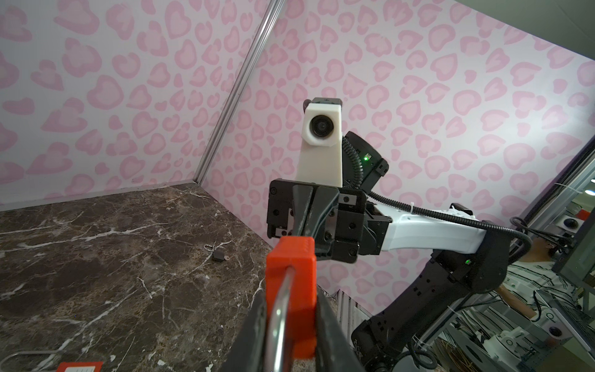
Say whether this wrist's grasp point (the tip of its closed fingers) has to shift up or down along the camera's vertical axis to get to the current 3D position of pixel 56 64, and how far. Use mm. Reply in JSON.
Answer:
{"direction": "up", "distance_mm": 259}

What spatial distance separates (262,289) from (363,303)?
433 millimetres

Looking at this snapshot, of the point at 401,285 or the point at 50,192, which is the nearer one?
the point at 50,192

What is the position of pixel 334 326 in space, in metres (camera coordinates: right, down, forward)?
(0.016, 0.045, 0.072)

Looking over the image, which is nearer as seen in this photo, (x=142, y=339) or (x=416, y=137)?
(x=142, y=339)

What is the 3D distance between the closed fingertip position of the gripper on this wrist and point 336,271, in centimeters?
77.8

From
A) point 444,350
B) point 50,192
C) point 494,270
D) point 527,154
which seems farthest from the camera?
point 444,350

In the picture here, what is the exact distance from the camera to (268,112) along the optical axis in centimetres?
81.2

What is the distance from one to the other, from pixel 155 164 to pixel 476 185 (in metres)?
1.026

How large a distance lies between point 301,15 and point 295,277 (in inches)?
34.88

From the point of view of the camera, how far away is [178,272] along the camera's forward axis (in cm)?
48.6

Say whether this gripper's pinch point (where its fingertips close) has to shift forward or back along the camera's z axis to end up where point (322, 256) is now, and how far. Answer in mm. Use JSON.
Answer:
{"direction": "forward", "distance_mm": 92}

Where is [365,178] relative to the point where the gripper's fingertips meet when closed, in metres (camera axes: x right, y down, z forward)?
(0.104, -0.060, 0.187)

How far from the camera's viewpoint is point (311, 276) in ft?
0.273

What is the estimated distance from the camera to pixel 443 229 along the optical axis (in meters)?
0.324

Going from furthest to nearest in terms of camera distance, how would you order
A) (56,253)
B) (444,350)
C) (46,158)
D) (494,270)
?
(444,350), (46,158), (56,253), (494,270)

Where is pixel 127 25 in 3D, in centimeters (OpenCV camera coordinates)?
(-34.3, -31.8, 44.1)

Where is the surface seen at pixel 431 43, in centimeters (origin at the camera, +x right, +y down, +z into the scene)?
(44.1, -41.3, 64.4)

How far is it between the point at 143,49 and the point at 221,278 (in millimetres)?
552

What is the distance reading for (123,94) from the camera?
50.1 centimetres

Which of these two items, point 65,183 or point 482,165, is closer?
point 65,183

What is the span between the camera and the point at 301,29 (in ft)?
2.431

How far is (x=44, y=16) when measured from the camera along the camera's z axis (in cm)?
34.3

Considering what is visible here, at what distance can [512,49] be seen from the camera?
59.1cm

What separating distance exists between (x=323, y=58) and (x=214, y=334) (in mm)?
814

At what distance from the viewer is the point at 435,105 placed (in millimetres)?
657

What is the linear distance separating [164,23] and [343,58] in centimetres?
53.6
